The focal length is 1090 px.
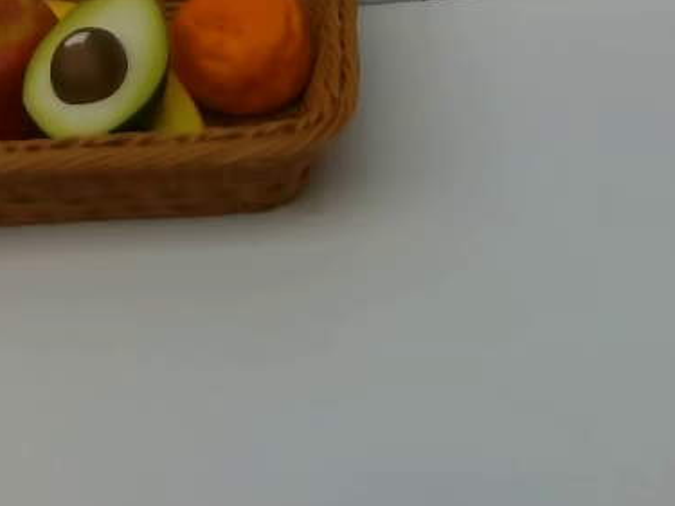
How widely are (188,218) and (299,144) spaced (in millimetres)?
90

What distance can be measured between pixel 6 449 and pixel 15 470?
0.042 feet

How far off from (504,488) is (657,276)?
14.3 cm

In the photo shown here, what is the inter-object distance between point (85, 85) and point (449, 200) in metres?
0.186

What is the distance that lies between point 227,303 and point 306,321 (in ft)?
0.131

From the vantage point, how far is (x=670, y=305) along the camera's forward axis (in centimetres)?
50.3

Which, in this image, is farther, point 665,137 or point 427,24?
point 427,24

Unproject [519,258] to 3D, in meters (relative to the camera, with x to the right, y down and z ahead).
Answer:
(0.088, 0.003, 0.530)

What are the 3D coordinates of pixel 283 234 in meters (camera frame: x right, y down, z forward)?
(-0.027, -0.009, 0.550)

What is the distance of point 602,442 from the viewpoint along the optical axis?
0.451m

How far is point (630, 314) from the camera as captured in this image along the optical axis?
0.501 m

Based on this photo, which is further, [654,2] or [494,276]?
[654,2]

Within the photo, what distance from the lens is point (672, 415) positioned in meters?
0.459

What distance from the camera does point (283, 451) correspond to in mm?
458

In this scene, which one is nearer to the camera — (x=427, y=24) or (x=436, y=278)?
(x=436, y=278)

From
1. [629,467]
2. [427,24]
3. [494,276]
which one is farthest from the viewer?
[427,24]

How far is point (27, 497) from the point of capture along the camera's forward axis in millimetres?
448

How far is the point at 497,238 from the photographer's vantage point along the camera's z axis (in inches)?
21.30

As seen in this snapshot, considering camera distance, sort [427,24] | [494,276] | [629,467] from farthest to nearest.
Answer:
[427,24] > [494,276] > [629,467]

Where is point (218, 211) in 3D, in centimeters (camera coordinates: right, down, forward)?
(-6.0, -2.1, 55.8)

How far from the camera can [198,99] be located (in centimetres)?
58.2

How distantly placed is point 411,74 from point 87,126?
204 mm

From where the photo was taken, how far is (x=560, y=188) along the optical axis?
0.564 m
